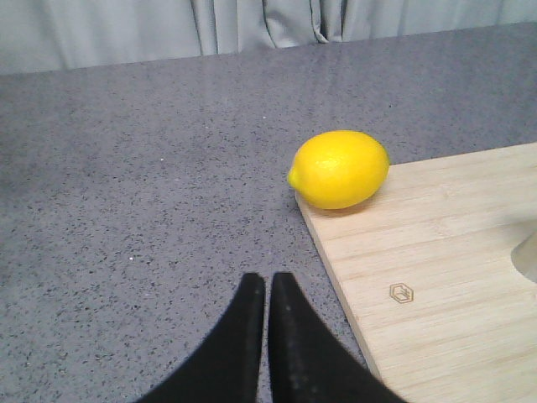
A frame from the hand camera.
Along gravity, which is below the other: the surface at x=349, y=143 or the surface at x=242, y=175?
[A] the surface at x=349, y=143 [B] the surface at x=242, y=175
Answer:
B
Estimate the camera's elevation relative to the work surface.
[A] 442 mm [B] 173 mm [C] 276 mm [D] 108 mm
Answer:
C
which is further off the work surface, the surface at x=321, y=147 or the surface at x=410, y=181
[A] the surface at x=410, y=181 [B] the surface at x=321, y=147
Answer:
B
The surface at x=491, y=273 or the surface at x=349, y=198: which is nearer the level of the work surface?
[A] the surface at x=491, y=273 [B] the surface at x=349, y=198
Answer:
A
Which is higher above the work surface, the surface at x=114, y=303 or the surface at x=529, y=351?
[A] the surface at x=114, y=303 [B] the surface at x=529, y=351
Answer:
B
